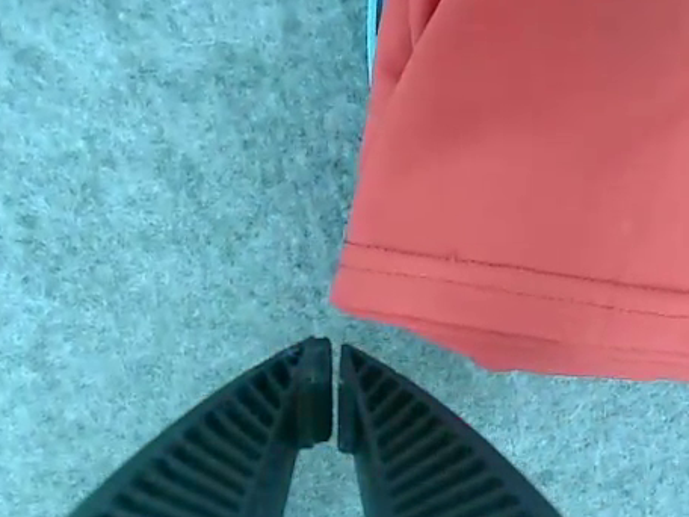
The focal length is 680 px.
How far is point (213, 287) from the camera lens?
0.250 metres

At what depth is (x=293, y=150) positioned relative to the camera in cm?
23.5

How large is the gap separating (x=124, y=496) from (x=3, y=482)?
21.9 cm

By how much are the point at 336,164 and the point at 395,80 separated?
0.181ft

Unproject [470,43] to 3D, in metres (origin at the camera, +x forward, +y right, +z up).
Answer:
(0.168, 0.031, 0.054)

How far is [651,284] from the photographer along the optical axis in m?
0.180

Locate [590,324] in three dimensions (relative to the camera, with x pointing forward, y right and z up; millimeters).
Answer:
(184, 67, -18)

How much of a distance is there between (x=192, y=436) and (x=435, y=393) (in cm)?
17.0

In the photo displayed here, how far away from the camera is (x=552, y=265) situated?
183 mm

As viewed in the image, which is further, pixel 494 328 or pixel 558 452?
pixel 558 452

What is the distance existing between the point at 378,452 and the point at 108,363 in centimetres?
18.1

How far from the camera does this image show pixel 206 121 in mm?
233

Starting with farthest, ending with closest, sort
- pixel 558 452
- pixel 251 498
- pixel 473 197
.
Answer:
pixel 558 452 > pixel 473 197 > pixel 251 498

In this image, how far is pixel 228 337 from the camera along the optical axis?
25.6 cm

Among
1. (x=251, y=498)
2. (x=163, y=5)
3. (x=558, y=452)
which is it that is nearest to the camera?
(x=251, y=498)

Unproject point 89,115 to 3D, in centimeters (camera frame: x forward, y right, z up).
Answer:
(23.3, -8.5, 4.8)

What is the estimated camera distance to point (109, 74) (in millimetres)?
229

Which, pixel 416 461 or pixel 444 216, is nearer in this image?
pixel 416 461

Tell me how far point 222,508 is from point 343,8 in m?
0.174

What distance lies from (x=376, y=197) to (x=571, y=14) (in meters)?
0.068

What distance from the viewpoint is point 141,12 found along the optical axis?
0.733ft

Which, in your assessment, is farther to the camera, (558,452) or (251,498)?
(558,452)

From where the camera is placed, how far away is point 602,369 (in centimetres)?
18.8
